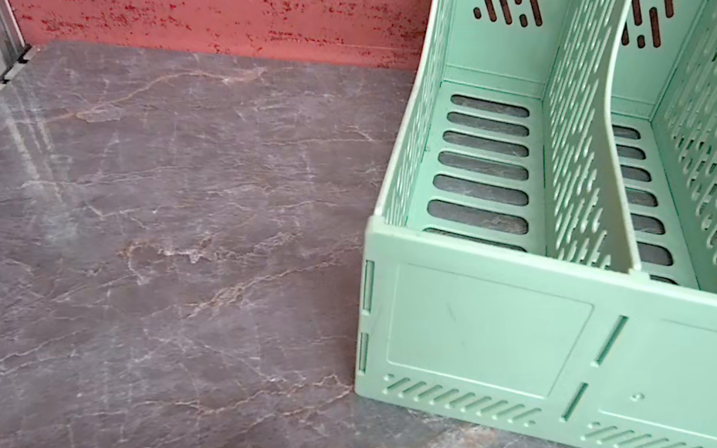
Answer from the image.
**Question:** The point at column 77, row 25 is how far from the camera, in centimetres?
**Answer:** 43.9 cm

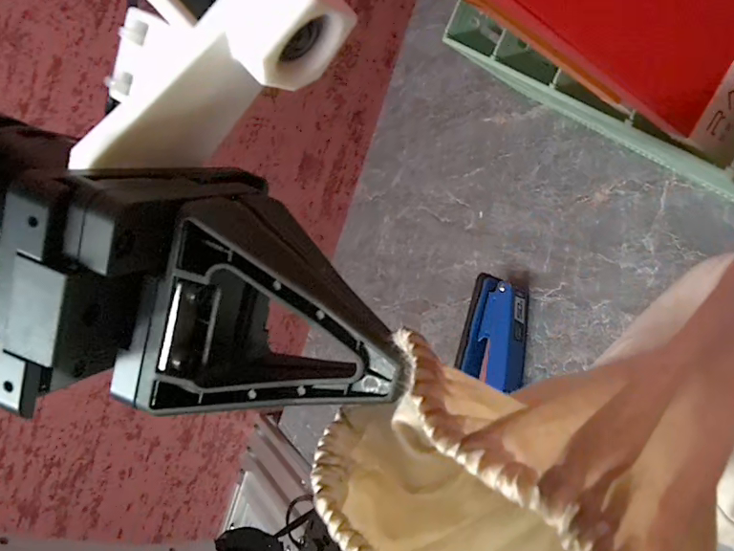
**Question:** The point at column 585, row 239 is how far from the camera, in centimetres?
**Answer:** 48.8 cm

